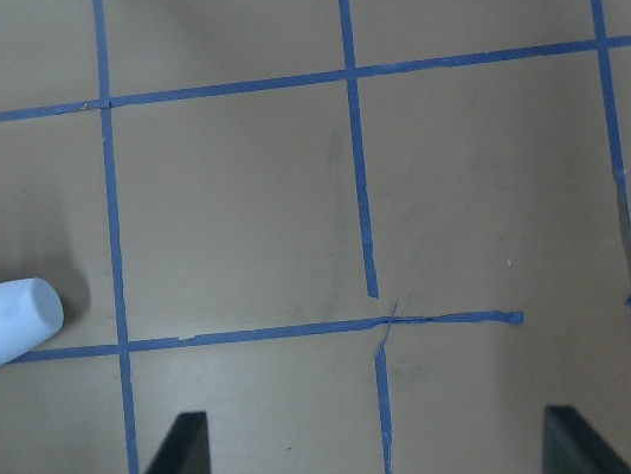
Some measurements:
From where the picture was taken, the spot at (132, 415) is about 535 millimeters away.
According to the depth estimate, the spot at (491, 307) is 507 millimeters from the camera.
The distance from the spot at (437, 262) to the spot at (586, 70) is 227 millimeters.
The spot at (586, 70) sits 503 millimeters from the camera.
